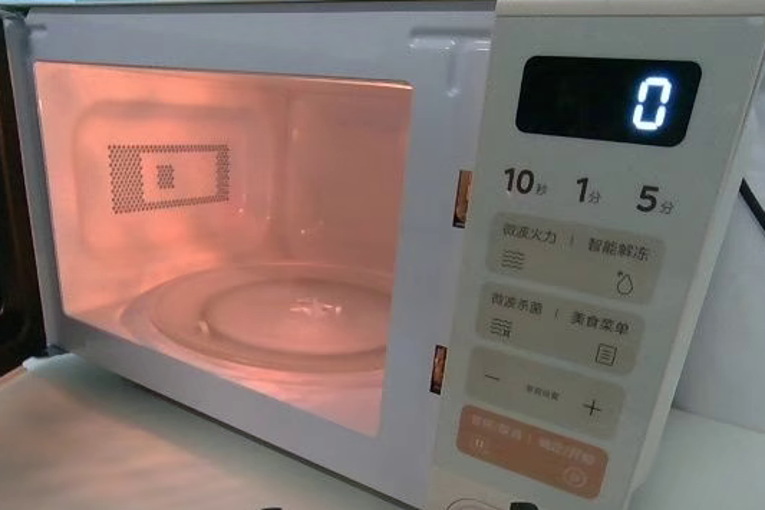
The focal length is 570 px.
<question>Before I go further, how long is the digital display, in inches?</question>
<answer>2.1 inches</answer>
<question>Judging by the image, how wide do you think the digital display is, in inches?</question>
<answer>1.0 inches</answer>
<question>Say the depth of the digital display. I need it in inches.</question>
<answer>7.1 inches</answer>
<question>Measure the straight-line distance from the beige keys near column 576, row 249 to the digital display near column 607, row 99. I need it in inches.</question>
<answer>1.9 inches</answer>
